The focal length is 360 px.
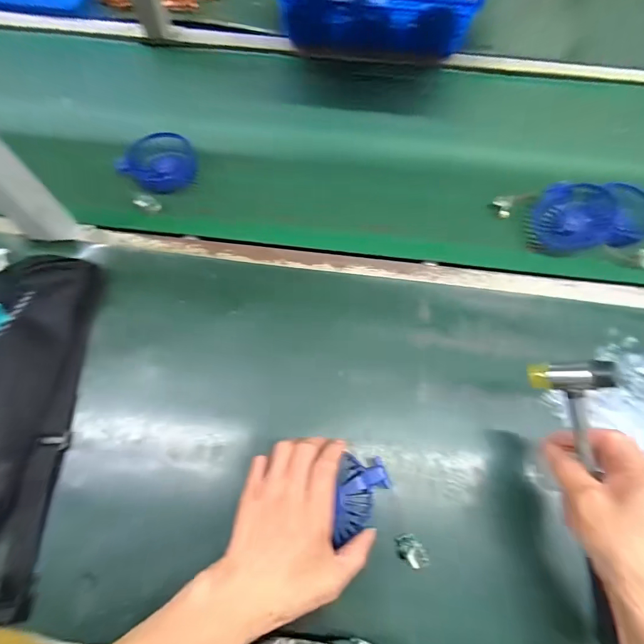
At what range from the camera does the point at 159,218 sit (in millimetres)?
652

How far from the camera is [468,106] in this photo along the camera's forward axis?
0.696 m

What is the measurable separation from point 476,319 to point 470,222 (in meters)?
0.451

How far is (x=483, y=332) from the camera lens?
43.0 cm

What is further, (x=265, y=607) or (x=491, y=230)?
(x=491, y=230)

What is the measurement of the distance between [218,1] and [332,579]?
0.921 meters

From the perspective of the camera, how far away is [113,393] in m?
0.393

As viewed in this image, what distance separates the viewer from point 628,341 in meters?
0.418

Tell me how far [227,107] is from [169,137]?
0.761ft

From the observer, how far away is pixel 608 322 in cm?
42.9

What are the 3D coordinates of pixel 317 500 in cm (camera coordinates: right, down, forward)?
(-0.3, 14.5, 29.2)

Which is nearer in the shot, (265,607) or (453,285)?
(265,607)

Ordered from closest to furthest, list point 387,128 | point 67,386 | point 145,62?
point 67,386 < point 145,62 < point 387,128

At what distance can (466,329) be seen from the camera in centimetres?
43.4

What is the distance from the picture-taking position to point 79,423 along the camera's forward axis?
0.381 meters

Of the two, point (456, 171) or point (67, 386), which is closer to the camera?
point (67, 386)

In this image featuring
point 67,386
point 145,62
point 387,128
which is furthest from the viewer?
point 387,128

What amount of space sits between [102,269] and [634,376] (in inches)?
24.67

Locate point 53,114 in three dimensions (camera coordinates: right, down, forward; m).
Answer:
(-0.343, -0.264, 0.460)

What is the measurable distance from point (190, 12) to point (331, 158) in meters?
0.357

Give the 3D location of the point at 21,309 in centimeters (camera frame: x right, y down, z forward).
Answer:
(-30.6, -1.2, 36.7)

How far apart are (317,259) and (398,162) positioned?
1.440 feet

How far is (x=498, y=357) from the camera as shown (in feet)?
1.370
